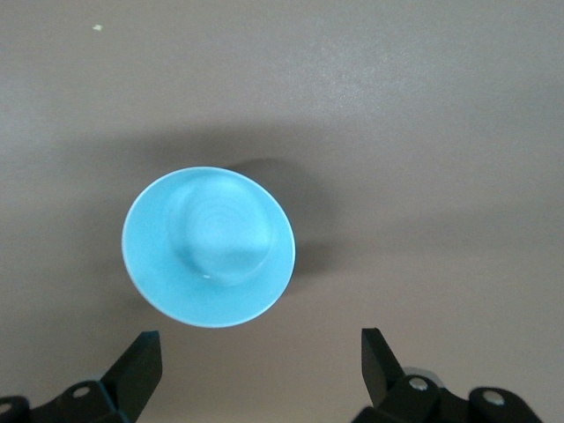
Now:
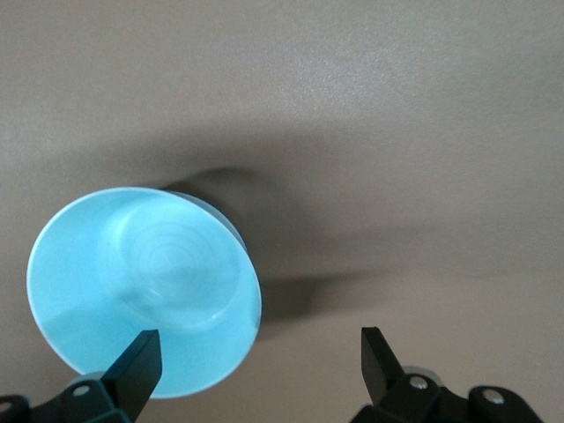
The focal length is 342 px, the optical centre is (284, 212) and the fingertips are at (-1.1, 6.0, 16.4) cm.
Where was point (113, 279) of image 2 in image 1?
[173, 238]
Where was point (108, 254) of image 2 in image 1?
[171, 218]
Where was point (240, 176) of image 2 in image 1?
[280, 164]
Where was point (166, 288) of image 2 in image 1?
[213, 248]
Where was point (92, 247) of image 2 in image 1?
[161, 212]
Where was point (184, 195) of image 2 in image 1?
[242, 175]
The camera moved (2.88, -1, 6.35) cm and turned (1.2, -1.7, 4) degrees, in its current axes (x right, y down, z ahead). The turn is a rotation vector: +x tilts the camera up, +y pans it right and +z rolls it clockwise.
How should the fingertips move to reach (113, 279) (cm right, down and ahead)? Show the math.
Same point in image 1: (173, 238)
Lens distortion: small
Corrected for the turn = (173, 238) rotated by (-1.2, 1.7, -4) degrees = (186, 252)
Shift in x = 186 - 113 = 73 px
Pixels from centre = 186 - 284 = -98 px
Depth = (focal length · move right - pixels from centre · move ahead) / shift = (342 · 2.88 - (-98) · 6.35) / 73 = (984.96 - (-622.3)) / 73 = 1607.26 / 73 = 22.0 cm
Right of the camera = (x - centre x) · depth / focal length = (113 - 284) · 22.0 / 342 = -11.0 cm
Down from the camera = (y - centre y) · depth / focal length = (279 - 212) · 22.0 / 342 = 4.3 cm
Offset = (right, down, depth) - fingertips = (-11.0, 4.3, 22.0) - (-1.1, 6.0, 16.4) = (-9.9, -1.7, 5.6) cm
Between the fingers? no
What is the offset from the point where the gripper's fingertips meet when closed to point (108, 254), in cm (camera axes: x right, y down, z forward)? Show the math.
Same point in image 1: (171, 218)
Lens distortion: small
Corrected for the turn = (171, 218) rotated by (-1.2, 1.7, -4) degrees = (183, 233)
Shift in x = 183 - 108 = 75 px
Pixels from centre = 183 - 284 = -101 px
Depth = (focal length · move right - pixels from centre · move ahead) / shift = (342 · 2.88 - (-101) · 6.35) / 75 = (984.96 - (-641.35)) / 75 = 1626.31 / 75 = 21.7 cm
Right of the camera = (x - centre x) · depth / focal length = (108 - 284) · 21.7 / 342 = -11.2 cm
Down from the camera = (y - centre y) · depth / focal length = (254 - 212) · 21.7 / 342 = 2.7 cm
Offset = (right, down, depth) - fingertips = (-11.2, 2.7, 21.7) - (-1.1, 6.0, 16.4) = (-10.1, -3.3, 5.3) cm
Between the fingers? no
